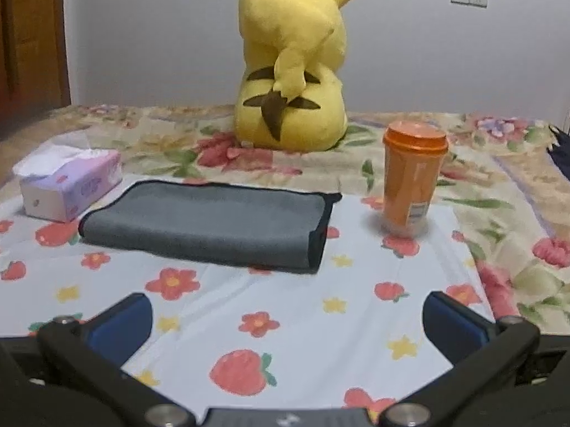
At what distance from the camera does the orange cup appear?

The camera is 45.5 centimetres from the orange cup.

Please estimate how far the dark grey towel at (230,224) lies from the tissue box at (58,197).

24.3 centimetres

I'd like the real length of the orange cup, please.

I'd say 14.2 centimetres.

